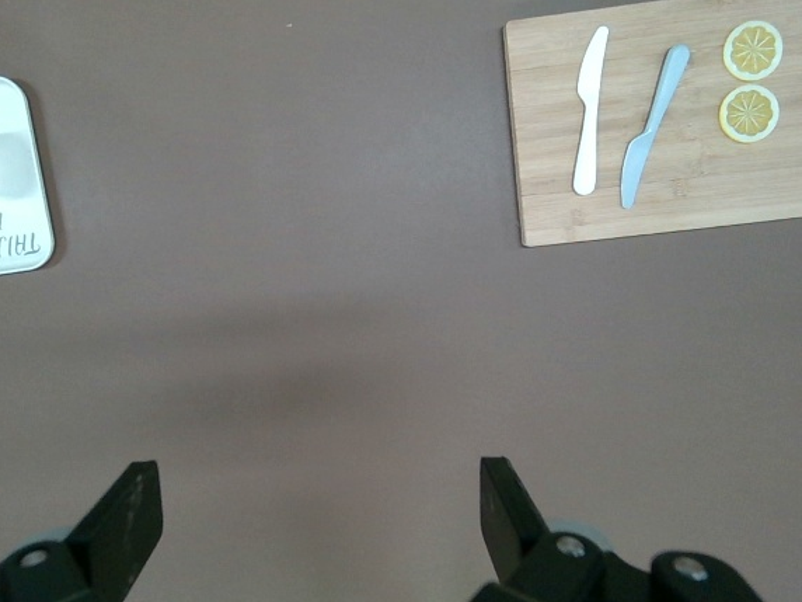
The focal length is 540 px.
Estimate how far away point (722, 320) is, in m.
0.59
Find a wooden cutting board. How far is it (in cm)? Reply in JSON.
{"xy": [704, 180], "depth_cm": 56.8}
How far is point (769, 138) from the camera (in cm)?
56.1
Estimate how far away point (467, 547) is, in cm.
63.9
